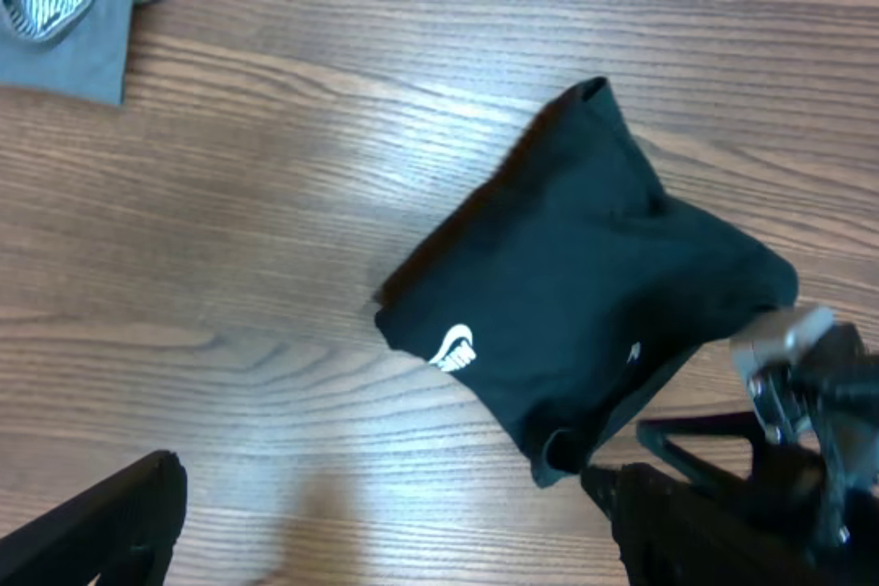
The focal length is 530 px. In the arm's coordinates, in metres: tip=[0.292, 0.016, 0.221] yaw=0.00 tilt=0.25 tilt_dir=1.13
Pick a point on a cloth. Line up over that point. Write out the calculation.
Cloth: pixel (20, 51)
Going straight down, the gripper lands at: (360, 264)
Offset right in the image ≈ -0.146 m
Offset up in the image ≈ 0.105 m
Image right, in the arm's axes = (cos(yaw), sin(yaw)) = (cos(0.00), sin(0.00)) = (1.000, 0.000)
Image up, in the arm's axes = (-sin(yaw), cos(yaw)) = (0.000, 1.000)
Move = offset right × image right + offset up × image up = -0.146 × (1.000, 0.000) + 0.105 × (0.000, 1.000) = (-0.146, 0.105) m
New position = tip + move = (0.292, 0.016) + (-0.146, 0.105) = (0.146, 0.121) m
Distance to move = √((-0.146)² + 0.105²) = 0.180 m
Lined up already (within 0.02 m)? 0.180 ≥ 0.02, so no
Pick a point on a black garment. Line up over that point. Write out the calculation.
Black garment: pixel (591, 275)
Going straight down, the gripper lands at: (360, 264)
Offset right in the image ≈ 0.139 m
Offset up in the image ≈ -0.006 m
Image right, in the arm's axes = (cos(yaw), sin(yaw)) = (cos(0.00), sin(0.00)) = (1.000, 0.000)
Image up, in the arm's axes = (-sin(yaw), cos(yaw)) = (0.000, 1.000)
Move = offset right × image right + offset up × image up = 0.139 × (1.000, 0.000) + (-0.006) × (0.000, 1.000) = (0.139, -0.006) m
New position = tip + move = (0.292, 0.016) + (0.139, -0.006) = (0.431, 0.010) m
Distance to move = √(0.139² + (-0.006)²) = 0.139 m
Lined up already (within 0.02 m)? 0.139 ≥ 0.02, so no
